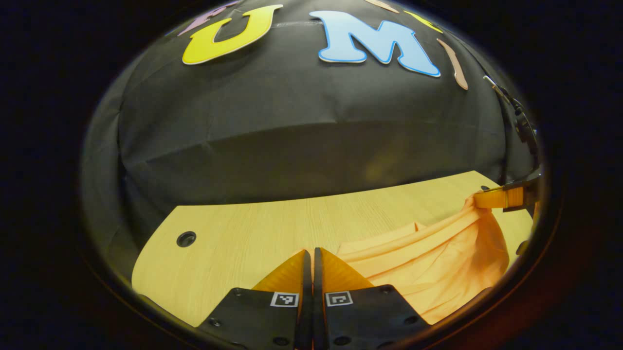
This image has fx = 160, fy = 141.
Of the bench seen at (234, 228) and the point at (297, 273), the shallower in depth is the point at (297, 273).
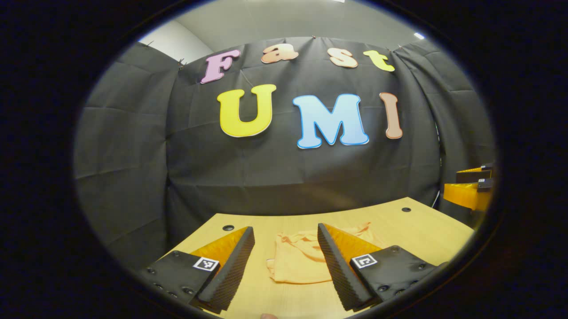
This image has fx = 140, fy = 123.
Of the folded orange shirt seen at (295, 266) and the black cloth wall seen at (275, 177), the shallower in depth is the folded orange shirt.
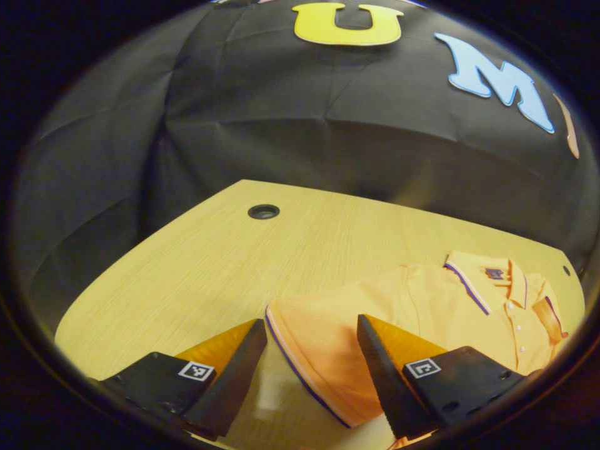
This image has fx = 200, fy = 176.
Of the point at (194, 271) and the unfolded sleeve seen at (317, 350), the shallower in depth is the unfolded sleeve seen at (317, 350).
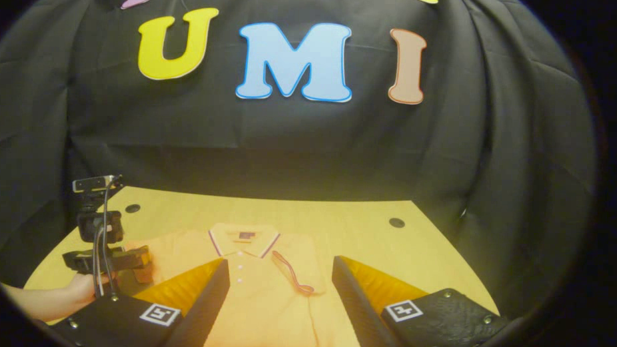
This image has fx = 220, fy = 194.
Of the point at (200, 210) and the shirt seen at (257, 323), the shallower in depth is the shirt seen at (257, 323).
